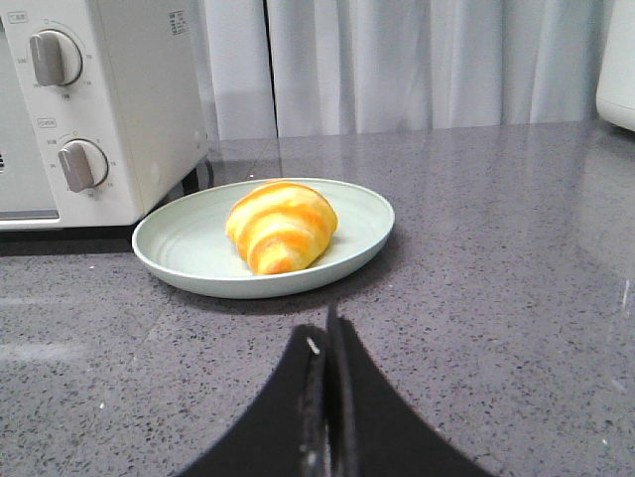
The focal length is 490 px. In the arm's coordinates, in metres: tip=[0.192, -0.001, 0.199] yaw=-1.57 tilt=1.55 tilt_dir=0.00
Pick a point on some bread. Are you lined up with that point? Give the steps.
Bread: pixel (282, 226)
Going straight down, the gripper lands: below the picture
Gap right in the picture: about -0.032 m
Gap up in the picture: about 0.211 m
Picture right, in the arm's axes = (cos(yaw), sin(yaw)) = (cos(-1.57), sin(-1.57)) = (0.001, -1.000)
Picture up, in the arm's axes = (-sin(yaw), cos(yaw)) = (1.000, 0.001)
Move = gap right * picture right + gap up * picture up = -0.032 * (0.001, -1.000) + 0.211 * (1.000, 0.001) = (0.211, 0.032) m
Target = tip + move = (0.192, -0.001) + (0.211, 0.032) = (0.403, 0.031) m
Length of the move = sqrt(0.211^2 + 0.032^2) = 0.213 m
Lined up (within 0.02 m)? 0.213 >= 0.02, so no
